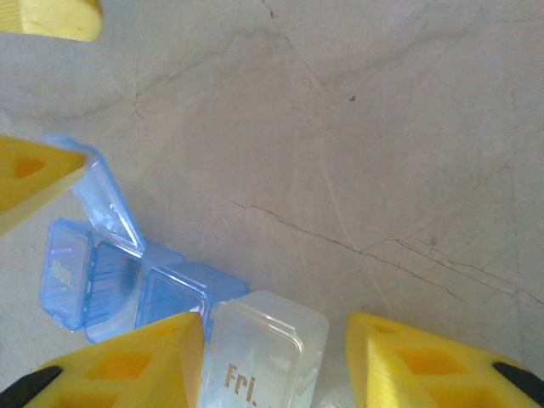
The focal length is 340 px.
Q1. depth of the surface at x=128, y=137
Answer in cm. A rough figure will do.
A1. 14 cm, roughly.

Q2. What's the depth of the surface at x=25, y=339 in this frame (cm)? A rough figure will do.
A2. Maybe 19 cm.

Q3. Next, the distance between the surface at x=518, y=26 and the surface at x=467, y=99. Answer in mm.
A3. Estimated: 18 mm.

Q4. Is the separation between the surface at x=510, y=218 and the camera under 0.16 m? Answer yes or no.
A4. yes

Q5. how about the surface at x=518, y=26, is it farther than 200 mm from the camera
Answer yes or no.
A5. no

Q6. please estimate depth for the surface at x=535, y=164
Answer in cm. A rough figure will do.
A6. The depth is 8 cm.

